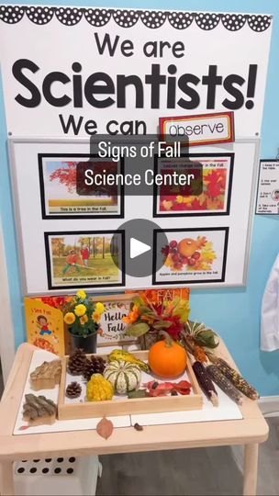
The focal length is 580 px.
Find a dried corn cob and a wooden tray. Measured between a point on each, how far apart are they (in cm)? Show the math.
Dried corn cob: at (206, 382), depth ~ 188.2 cm
Wooden tray: at (126, 402), depth ~ 177.9 cm
Offset in the image plane ~ 26.0 cm
Depth offset = 188.2 - 177.9 = 10.3 cm
Distance = sqrt(offset in the image plane**2 + depth offset**2) = sqrt(26.0**2 + 10.3**2) = 28.0 cm
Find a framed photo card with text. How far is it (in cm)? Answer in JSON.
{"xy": [73, 188], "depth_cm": 203.1}
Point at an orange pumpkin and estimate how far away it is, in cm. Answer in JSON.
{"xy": [167, 358], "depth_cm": 188.7}
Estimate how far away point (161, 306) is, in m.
2.10
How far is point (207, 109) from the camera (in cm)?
199.2
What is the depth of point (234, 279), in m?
2.24
